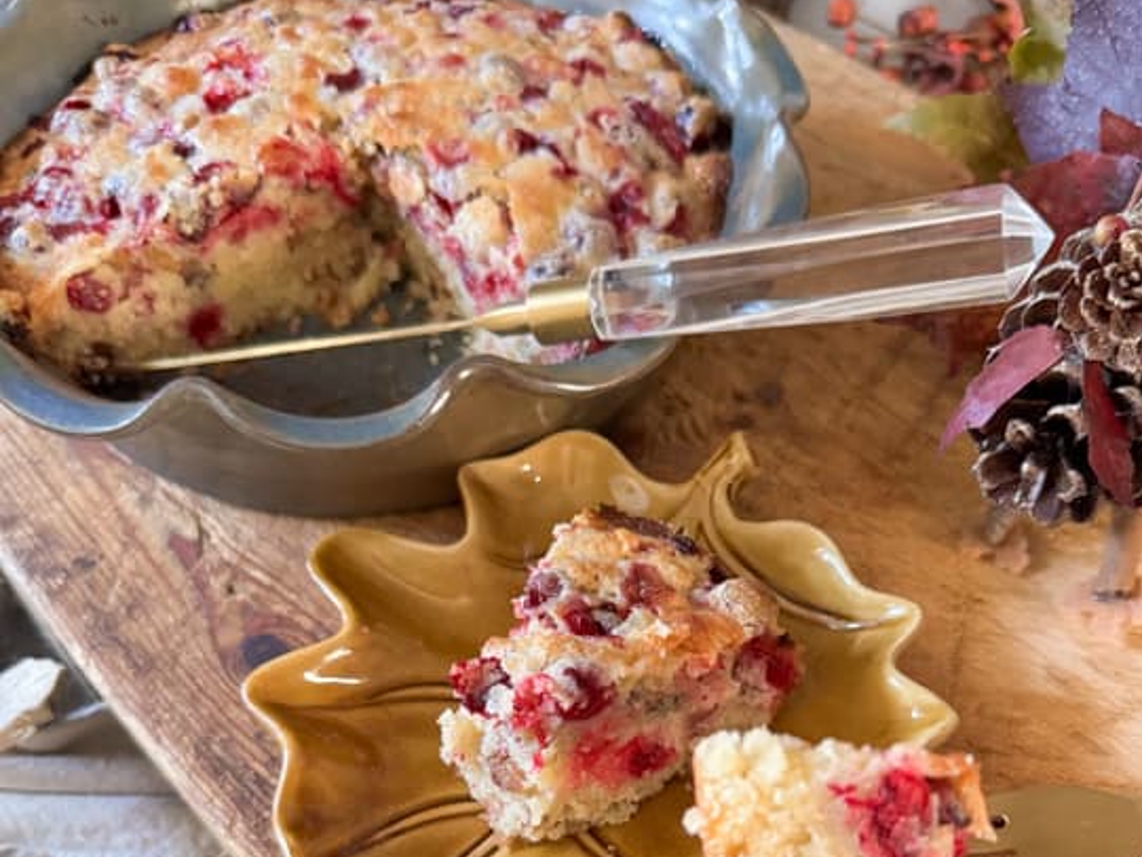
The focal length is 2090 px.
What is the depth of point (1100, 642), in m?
0.579
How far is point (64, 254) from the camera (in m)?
0.607
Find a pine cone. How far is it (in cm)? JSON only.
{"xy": [1140, 286], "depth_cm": 50.9}
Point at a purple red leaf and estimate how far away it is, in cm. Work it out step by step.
Pixel: (1107, 437)
Edges: (1090, 364), (1126, 507)
Apparent size = sqrt((1126 - 1090)**2 + (507 - 364)**2) = 147 px
Physical size ~ 3.8 cm
Distance = focal length * physical size / apparent size = 2090 * 3.8 / 147 = 54.0 cm
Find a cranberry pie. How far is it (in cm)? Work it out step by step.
Pixel: (613, 674)
Edges: (469, 788), (735, 577)
Apparent size = sqrt((735 - 469)**2 + (788 - 577)**2) = 340 px
Physical size ~ 8.4 cm
Distance = focal length * physical size / apparent size = 2090 * 8.4 / 340 = 51.6 cm
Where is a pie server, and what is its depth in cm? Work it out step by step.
Pixel: (754, 281)
Edges: (140, 364), (1045, 237)
Apparent size = sqrt((1045 - 140)**2 + (364 - 237)**2) = 914 px
Physical size ~ 24.2 cm
Distance = focal length * physical size / apparent size = 2090 * 24.2 / 914 = 55.3 cm
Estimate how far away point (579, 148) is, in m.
0.617
